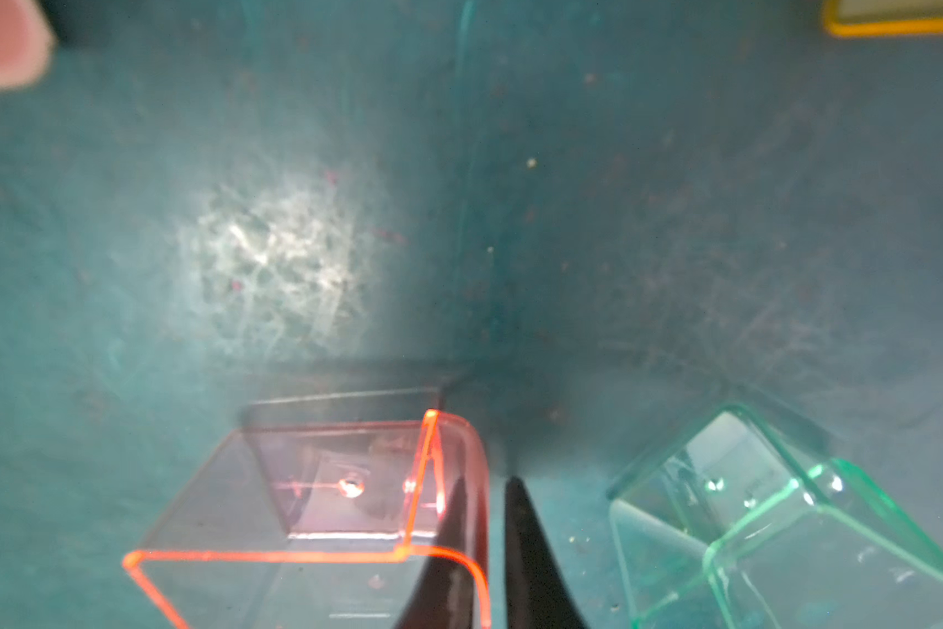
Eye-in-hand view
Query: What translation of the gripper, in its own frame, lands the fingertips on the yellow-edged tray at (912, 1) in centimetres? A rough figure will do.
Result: Right 6 cm / up 10 cm / forward 0 cm
